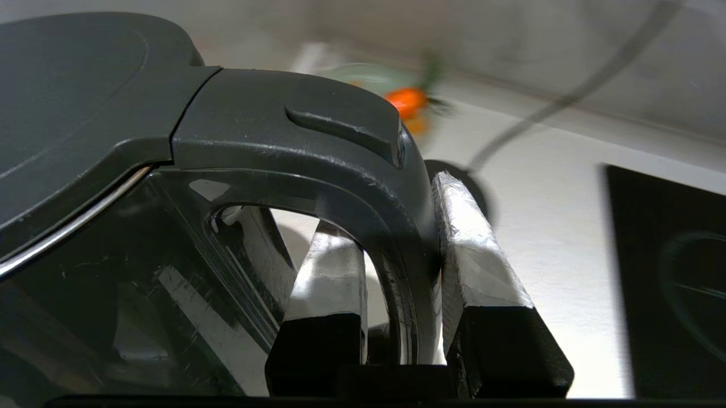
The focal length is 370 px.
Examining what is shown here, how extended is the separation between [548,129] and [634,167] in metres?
0.14

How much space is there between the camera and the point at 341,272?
0.299 feet

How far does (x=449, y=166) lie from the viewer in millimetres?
518

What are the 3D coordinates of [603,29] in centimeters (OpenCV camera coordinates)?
(30.3, -22.5, 45.9)

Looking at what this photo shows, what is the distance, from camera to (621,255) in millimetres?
469

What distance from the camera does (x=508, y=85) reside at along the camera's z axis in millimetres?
548

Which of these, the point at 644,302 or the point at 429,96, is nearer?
the point at 644,302

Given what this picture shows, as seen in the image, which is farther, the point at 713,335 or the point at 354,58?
the point at 354,58

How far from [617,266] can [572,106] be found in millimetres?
249

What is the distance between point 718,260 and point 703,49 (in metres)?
0.27

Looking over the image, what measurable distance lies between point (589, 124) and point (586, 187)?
0.11 m

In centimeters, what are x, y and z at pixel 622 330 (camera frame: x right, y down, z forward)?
(29.7, 14.0, 41.7)

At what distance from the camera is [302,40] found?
572 millimetres

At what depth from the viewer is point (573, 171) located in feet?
1.77

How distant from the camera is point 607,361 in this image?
15.62 inches

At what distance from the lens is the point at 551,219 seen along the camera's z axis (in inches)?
19.35
